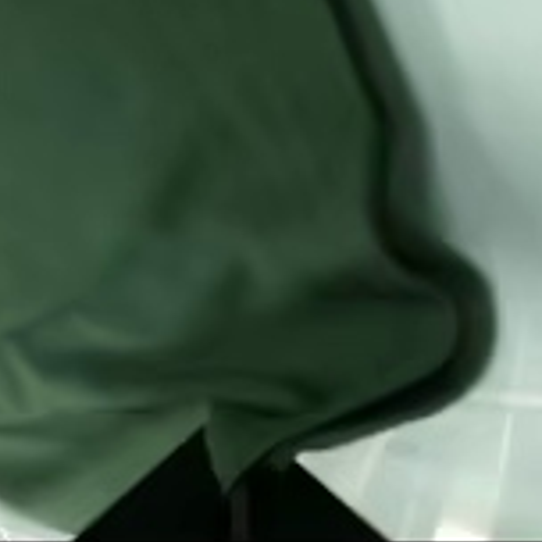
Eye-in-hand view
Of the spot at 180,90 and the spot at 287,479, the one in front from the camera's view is the spot at 287,479.
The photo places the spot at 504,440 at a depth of 19.4 centimeters.
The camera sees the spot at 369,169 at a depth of 17.2 centimeters.
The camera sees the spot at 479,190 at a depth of 16.1 centimeters.
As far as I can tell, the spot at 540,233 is 15.8 centimeters from the camera.
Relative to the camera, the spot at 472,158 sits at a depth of 15.8 centimeters.
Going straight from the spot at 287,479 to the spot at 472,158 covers 7.0 centimeters.
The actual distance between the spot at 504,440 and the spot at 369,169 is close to 7.3 centimeters.
